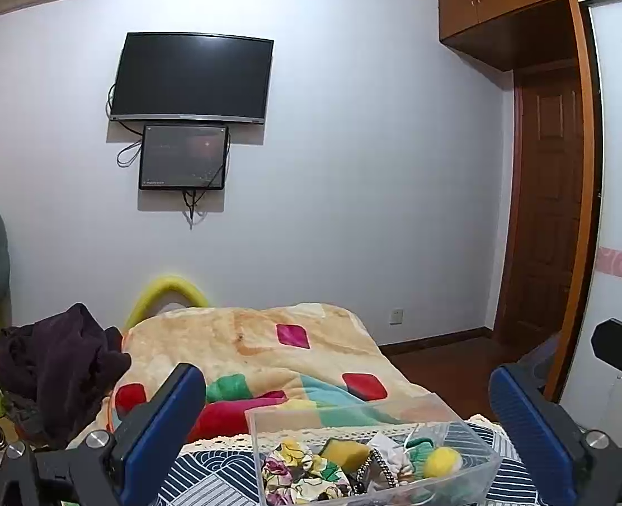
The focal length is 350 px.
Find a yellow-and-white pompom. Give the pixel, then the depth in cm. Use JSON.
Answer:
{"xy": [442, 462], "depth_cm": 30.1}

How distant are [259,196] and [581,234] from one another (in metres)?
1.45

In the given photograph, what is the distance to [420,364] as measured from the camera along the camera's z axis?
1950mm

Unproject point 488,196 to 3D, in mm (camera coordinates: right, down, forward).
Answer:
(1214, -408, 2138)

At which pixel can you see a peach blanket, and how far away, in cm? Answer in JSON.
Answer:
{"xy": [258, 337], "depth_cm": 86.7}

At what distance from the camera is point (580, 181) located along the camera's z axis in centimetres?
154.1

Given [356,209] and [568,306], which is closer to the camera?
[568,306]

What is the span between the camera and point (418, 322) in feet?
6.92

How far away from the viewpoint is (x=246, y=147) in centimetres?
156.5

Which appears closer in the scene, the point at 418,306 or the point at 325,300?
the point at 325,300

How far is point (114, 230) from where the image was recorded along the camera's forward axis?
1415 mm

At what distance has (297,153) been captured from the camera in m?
1.66

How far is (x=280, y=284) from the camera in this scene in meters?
1.74

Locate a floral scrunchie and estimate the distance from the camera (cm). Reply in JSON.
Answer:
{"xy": [301, 476], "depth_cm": 28.6}

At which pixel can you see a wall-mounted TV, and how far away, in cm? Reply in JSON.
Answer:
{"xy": [192, 76], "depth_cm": 135.0}

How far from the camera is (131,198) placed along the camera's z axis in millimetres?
1421

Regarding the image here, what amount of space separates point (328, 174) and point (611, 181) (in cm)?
133.8

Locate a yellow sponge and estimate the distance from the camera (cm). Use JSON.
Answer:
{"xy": [346, 449], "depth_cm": 31.3}

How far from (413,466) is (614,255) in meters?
1.24

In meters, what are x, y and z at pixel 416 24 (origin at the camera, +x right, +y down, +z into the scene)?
(0.615, -1.441, 1.736)

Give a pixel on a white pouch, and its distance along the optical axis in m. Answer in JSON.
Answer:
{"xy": [391, 451], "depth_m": 0.327}

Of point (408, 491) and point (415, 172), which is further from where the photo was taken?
point (415, 172)

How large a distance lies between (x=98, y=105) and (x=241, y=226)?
3.100 feet
